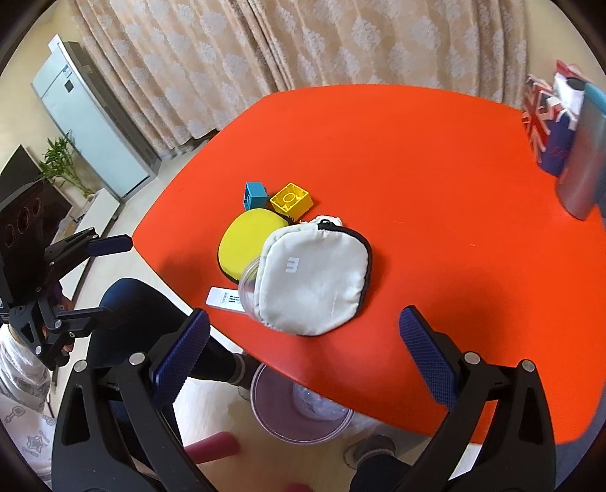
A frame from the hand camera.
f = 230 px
[INFO] 3D distance between the pouch at (313, 279) and the point at (401, 150): 215 millimetres
[INFO] closest between the pouch at (313, 279) and the point at (367, 186): the pouch at (313, 279)
[INFO] camera range to the point at (401, 150): 260 millimetres
[INFO] the point at (304, 70) camera distance: 977 millimetres
[INFO] est. distance the point at (327, 96) to the point at (451, 140): 288 millimetres
[INFO] more remote of the point at (238, 96) and the point at (327, 96): the point at (238, 96)
[INFO] sensor-to-point at (451, 140) distance: 245 millimetres
